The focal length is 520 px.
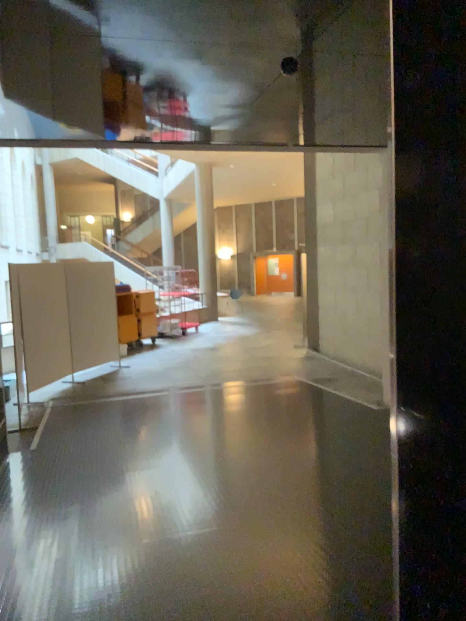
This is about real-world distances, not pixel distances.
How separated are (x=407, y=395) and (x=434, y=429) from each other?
85 millimetres

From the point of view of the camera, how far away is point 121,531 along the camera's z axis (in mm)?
3004

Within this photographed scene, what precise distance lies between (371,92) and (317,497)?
110 inches

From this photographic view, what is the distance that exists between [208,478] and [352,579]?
1539 mm

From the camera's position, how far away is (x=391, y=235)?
3.63 feet

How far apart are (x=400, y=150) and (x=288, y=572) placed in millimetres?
2136

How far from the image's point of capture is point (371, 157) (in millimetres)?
1155

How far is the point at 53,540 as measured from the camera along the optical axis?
2930mm

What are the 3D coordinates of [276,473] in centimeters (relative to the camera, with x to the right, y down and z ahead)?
(31, 120, 381)

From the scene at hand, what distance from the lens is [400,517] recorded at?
113cm

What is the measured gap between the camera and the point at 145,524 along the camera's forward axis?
309cm

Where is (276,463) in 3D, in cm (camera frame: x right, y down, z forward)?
(33, 118, 397)

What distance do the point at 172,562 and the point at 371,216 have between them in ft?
7.16

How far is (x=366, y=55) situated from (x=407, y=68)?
160 millimetres

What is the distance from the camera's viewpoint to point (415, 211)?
3.35 feet

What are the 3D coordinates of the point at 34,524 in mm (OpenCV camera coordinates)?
(-1205, 1298, 3139)

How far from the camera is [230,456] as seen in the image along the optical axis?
4102mm

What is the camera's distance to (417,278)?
102 cm
